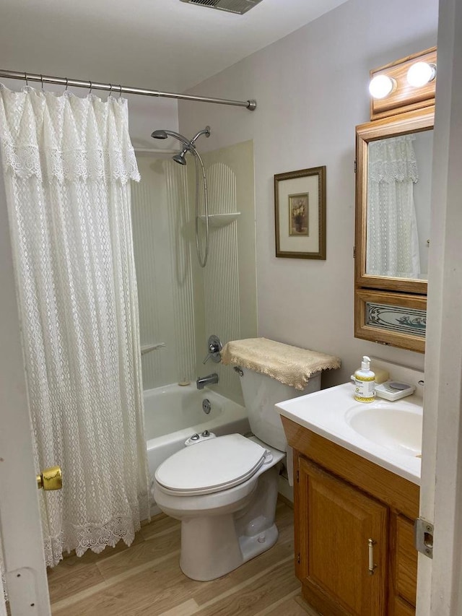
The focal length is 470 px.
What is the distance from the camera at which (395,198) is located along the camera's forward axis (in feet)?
5.78

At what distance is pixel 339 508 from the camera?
1608mm

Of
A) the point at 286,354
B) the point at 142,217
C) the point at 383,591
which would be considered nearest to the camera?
the point at 383,591

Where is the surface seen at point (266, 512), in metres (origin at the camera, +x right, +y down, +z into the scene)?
(0.18, 1.00, 2.30)

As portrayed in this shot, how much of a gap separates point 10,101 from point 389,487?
1.94 m

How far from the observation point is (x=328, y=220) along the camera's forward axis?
2104mm

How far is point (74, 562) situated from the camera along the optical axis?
2.19 meters

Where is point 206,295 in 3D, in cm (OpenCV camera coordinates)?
(-16, -9, 312)

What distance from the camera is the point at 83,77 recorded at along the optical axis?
2.71 m

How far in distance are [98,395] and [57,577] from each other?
32.4 inches

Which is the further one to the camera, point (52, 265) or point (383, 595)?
point (52, 265)

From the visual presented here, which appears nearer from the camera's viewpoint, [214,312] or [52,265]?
[52,265]

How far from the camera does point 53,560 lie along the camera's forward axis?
2.12 meters

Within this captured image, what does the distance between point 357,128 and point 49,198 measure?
1.28 m

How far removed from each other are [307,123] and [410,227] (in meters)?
0.76

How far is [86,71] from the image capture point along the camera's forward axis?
104 inches

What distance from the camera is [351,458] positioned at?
4.95ft

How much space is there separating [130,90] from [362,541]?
2063mm

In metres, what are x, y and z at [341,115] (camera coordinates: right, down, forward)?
(0.47, -0.81, 1.97)

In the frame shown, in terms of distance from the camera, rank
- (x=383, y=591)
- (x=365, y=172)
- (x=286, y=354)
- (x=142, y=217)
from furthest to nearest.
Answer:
(x=142, y=217) > (x=286, y=354) > (x=365, y=172) > (x=383, y=591)

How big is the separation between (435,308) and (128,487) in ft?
6.40

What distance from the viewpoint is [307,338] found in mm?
2303

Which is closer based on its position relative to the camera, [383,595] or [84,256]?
[383,595]
